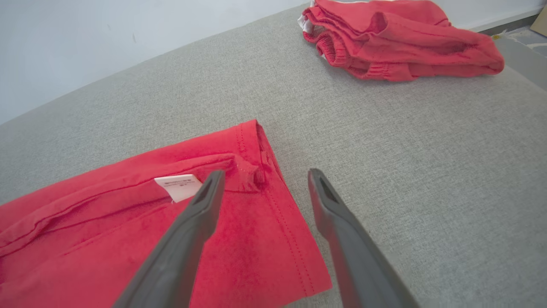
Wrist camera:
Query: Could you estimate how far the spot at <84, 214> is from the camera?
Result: 6.5 in
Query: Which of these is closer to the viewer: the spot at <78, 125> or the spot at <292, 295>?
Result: the spot at <292, 295>
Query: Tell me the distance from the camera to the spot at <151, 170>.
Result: 6.3 in
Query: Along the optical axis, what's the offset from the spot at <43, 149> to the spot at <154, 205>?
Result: -3.1 in
